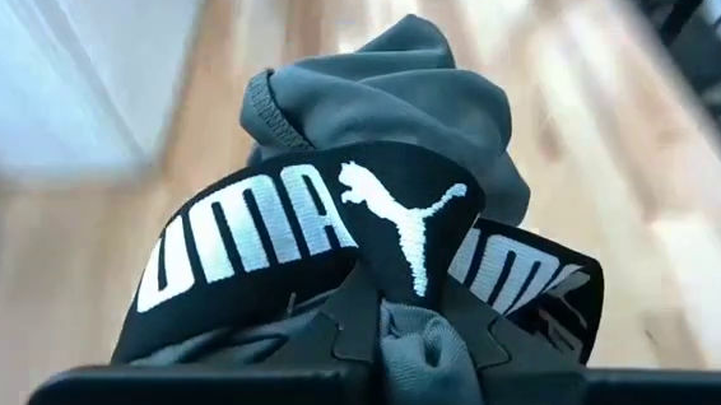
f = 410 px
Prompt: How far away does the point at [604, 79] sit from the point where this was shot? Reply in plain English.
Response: The camera sees the point at [604, 79] at a depth of 37.0 cm.

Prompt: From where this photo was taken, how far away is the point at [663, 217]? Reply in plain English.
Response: The point at [663, 217] is at a depth of 29.7 cm.

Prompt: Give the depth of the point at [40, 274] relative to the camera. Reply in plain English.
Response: The camera sees the point at [40, 274] at a depth of 25.5 cm.

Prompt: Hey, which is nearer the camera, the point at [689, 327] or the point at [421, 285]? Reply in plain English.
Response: Comparing how far the point at [689, 327] and the point at [421, 285] are from the camera, the nearer is the point at [421, 285].

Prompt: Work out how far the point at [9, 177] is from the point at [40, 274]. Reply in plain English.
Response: The vector from the point at [9, 177] to the point at [40, 274] has a length of 8.4 cm.

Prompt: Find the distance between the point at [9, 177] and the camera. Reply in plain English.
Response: The image puts the point at [9, 177] at a depth of 28.7 cm.

